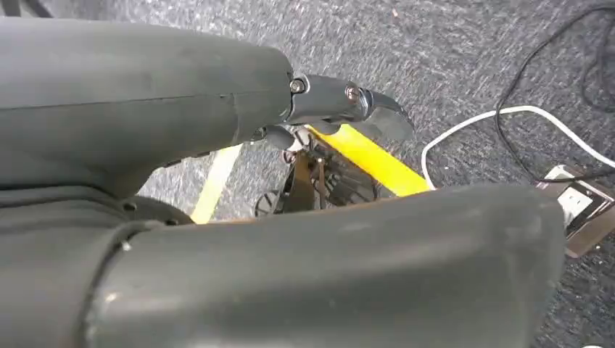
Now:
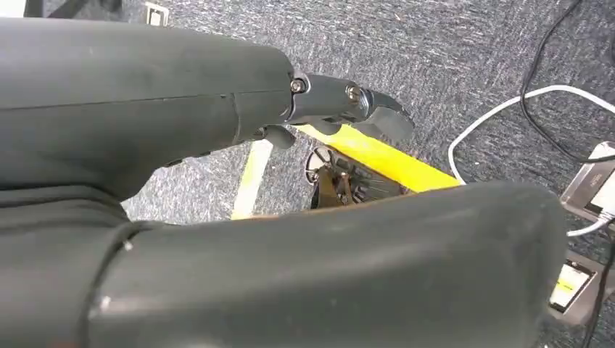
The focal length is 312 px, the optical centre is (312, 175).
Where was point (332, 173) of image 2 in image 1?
[309, 157]
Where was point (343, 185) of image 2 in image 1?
[318, 170]
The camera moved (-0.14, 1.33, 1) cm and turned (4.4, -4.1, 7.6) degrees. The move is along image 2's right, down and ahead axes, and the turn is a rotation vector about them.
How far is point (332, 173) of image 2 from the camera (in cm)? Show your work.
Same point in image 1: (309, 157)
Lens distortion: small
Without the rotation = (309, 157) rotated by (-4.4, 4.1, -7.6) degrees = (331, 180)
Shift in y = 180 - 173 = 7 px, too small to triangulate
Estimated depth ≈ 53.0 cm
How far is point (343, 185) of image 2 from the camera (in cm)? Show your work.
Same point in image 1: (318, 170)
Lens distortion: small
Without the rotation = (318, 170) rotated by (-4.4, 4.1, -7.6) degrees = (341, 192)
Shift in y = 192 - 185 = 7 px, too small to triangulate
Estimated depth ≈ 51.1 cm
